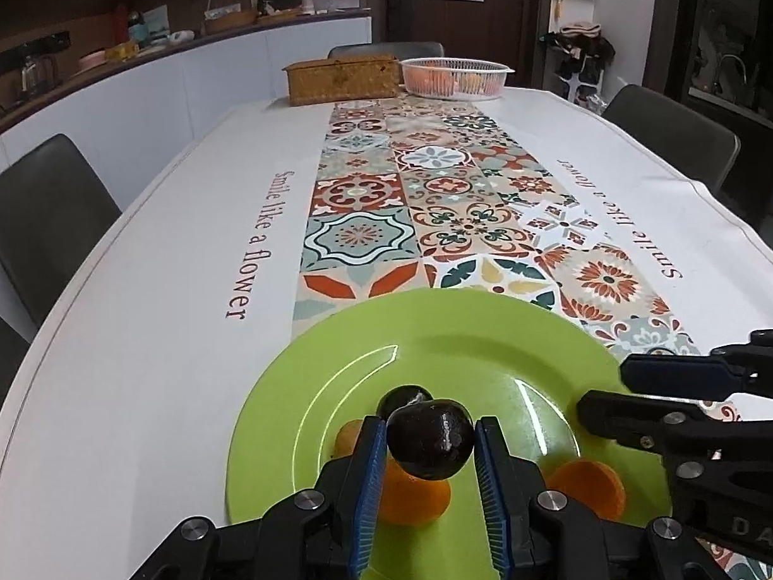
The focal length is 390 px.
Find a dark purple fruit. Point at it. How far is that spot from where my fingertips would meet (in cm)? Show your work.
Where the fingertips would meet: at (429, 430), depth: about 13.1 cm
Dark purple fruit: at (430, 447), depth: about 10.8 cm
Forward = object depth - fingertip depth = 10.8 - 13.1 = -2.3 cm
Right of the fingertips: about 0.0 cm
Down from the fingertips: about -0.1 cm
Total distance = sqrt(forward^2 + right^2 + down^2) = sqrt((-2.3)^2 + 0.0^2 + (-0.1)^2) = 2.3 cm
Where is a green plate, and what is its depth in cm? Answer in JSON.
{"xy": [454, 342], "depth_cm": 23.2}
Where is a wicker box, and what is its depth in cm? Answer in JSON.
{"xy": [343, 80], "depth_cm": 71.6}
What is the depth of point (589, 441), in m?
0.187
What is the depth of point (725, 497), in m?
0.062
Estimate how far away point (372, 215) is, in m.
0.359
